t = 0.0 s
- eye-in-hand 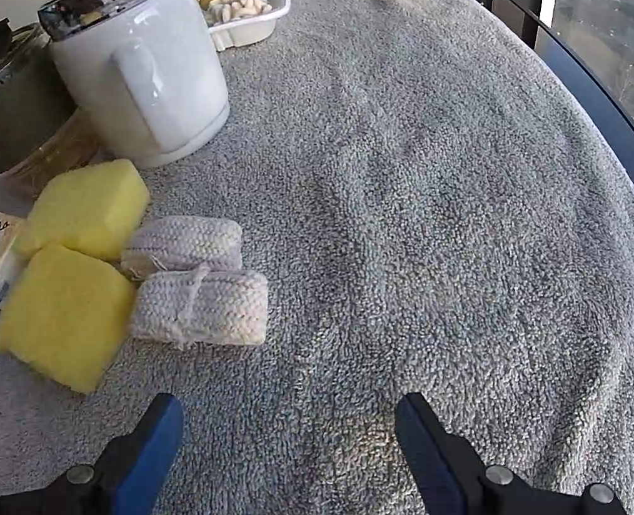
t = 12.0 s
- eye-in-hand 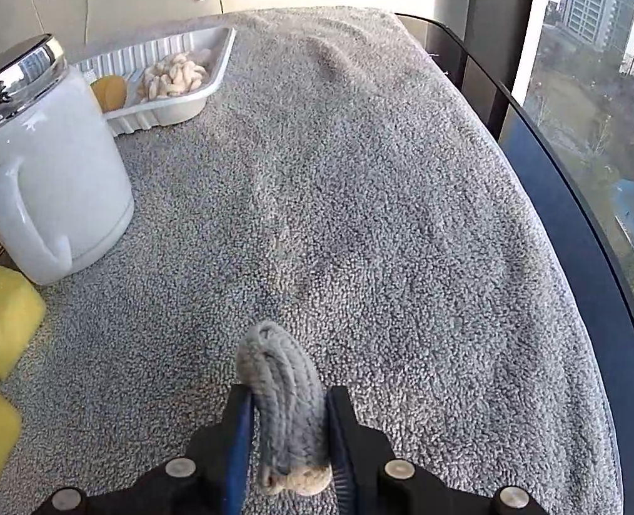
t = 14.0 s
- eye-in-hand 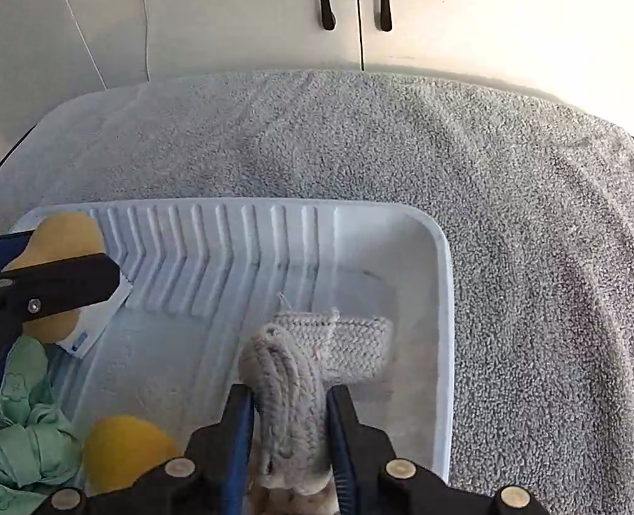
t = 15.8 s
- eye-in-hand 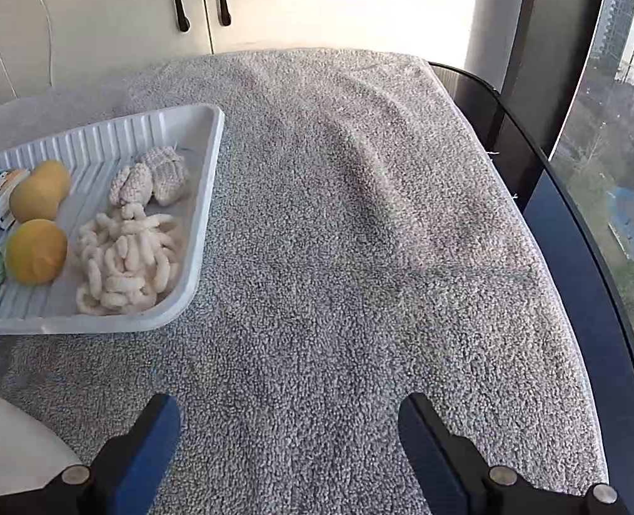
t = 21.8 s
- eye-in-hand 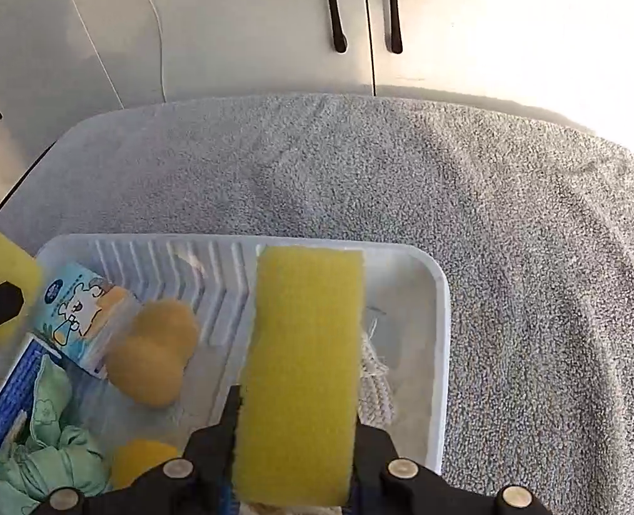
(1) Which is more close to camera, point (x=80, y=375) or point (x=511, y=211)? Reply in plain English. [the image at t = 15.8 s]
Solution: Point (x=80, y=375).
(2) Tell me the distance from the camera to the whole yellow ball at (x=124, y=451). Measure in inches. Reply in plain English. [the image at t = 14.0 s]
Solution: 4.2 inches or so.
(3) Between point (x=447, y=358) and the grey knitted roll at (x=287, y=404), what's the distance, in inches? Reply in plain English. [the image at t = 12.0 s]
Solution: Somewhere around 3.1 inches.
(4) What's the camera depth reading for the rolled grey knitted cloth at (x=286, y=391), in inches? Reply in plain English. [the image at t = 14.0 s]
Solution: Around 4.1 inches.
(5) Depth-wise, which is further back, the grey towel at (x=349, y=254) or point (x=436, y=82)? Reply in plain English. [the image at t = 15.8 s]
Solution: Point (x=436, y=82) is further.
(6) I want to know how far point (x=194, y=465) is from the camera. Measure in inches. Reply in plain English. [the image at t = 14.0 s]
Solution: I'd say 2.8 inches.
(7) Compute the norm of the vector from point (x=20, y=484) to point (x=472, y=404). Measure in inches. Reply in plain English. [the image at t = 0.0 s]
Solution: roughly 7.8 inches
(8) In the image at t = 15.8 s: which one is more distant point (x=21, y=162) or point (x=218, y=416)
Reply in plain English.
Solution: It would be point (x=21, y=162).
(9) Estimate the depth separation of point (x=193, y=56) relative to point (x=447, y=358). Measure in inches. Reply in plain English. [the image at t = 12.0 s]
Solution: by 6.7 inches
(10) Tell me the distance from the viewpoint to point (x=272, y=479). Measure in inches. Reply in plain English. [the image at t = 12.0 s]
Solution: 3.6 inches, roughly.
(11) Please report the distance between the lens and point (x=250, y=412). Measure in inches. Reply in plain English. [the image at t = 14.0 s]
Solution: I'd say 3.9 inches.
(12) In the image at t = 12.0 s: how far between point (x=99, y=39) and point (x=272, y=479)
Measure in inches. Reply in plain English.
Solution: About 32.2 inches apart.
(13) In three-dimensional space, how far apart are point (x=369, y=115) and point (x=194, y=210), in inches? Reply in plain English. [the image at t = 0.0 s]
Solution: That's roughly 4.3 inches.
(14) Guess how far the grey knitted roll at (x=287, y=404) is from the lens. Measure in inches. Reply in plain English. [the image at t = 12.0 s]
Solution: Approximately 4.0 inches.
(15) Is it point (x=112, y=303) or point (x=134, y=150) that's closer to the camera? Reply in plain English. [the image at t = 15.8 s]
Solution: Pretty sure it's point (x=112, y=303).
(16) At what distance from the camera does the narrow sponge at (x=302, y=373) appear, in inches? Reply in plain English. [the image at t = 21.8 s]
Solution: Maybe 3.1 inches.
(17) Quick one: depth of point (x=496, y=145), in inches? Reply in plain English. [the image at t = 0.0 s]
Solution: Approximately 7.5 inches.
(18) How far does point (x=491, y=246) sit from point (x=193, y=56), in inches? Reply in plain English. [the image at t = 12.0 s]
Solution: About 12.1 inches apart.
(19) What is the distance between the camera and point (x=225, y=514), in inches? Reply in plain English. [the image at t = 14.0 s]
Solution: Point (x=225, y=514) sits about 2.4 inches away.
